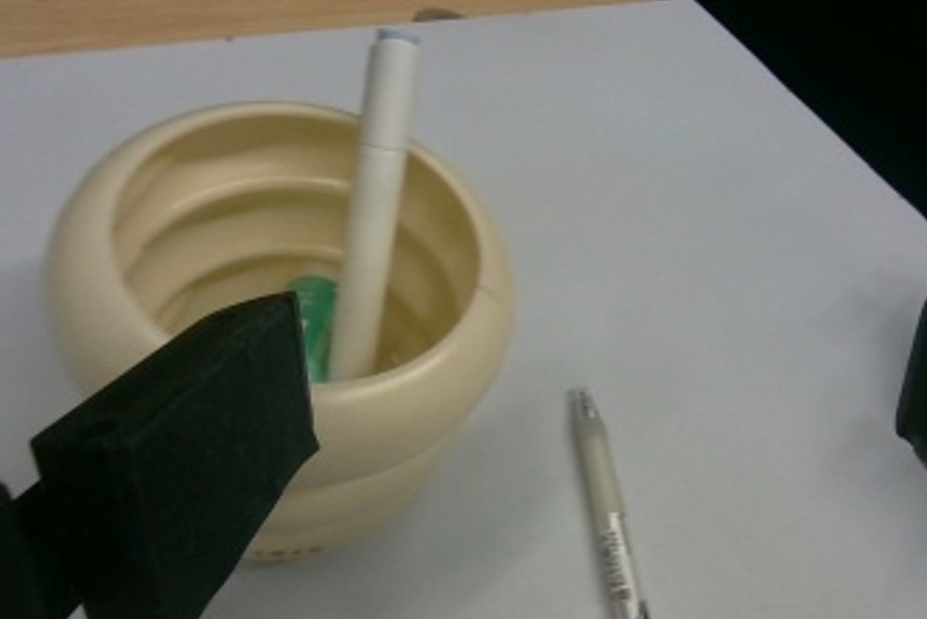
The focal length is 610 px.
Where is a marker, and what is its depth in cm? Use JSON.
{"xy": [373, 197], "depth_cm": 15.5}
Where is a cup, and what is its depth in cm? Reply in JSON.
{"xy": [343, 443], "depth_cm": 11.9}
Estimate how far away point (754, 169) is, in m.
0.42
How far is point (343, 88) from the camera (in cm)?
30.9
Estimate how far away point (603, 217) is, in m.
0.33
